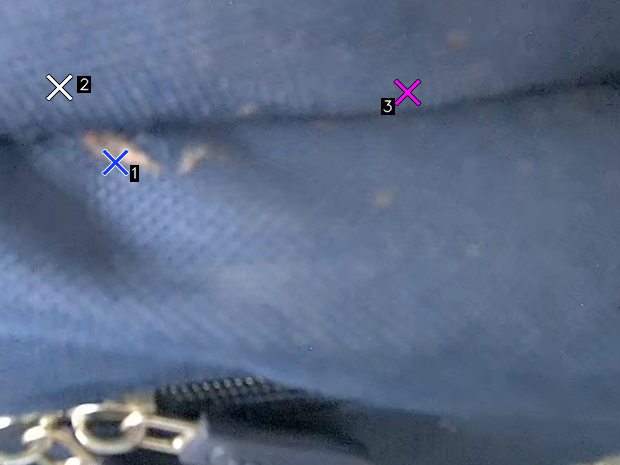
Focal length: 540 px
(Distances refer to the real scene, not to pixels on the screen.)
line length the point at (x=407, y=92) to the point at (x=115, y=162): 1 inch
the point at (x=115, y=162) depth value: 2 inches
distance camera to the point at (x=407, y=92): 2 inches
